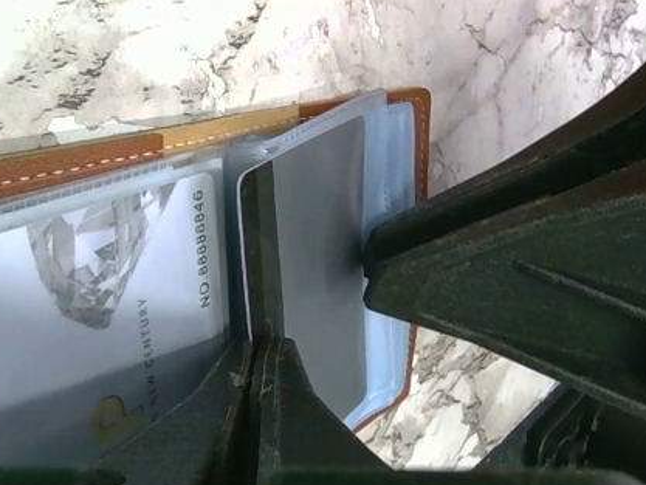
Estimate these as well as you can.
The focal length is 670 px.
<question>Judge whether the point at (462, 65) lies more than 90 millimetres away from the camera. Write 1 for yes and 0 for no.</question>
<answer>1</answer>
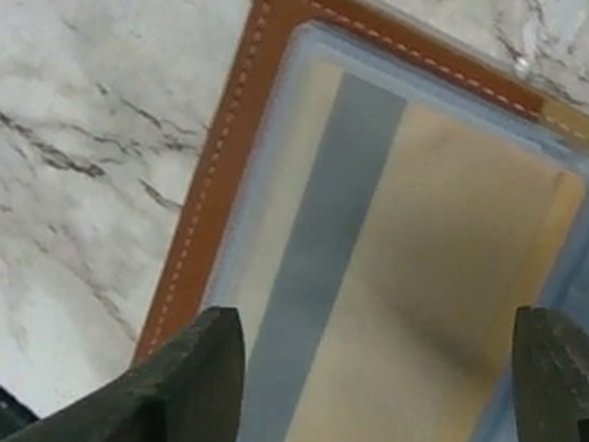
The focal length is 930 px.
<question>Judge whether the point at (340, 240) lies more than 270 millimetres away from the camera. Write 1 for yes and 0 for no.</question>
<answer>0</answer>
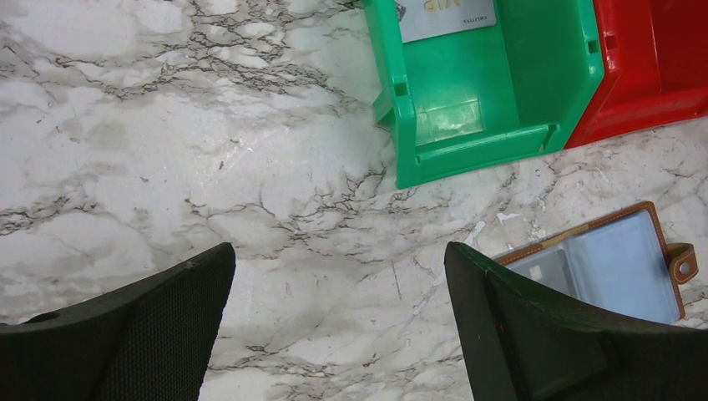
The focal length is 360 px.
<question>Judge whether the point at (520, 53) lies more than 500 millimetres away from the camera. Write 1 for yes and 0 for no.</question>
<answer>0</answer>
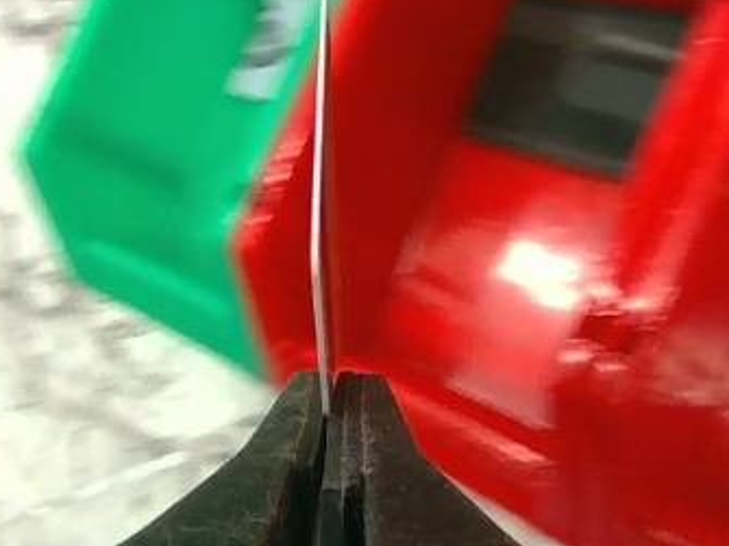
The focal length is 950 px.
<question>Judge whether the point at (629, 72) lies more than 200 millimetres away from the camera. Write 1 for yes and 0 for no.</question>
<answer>1</answer>
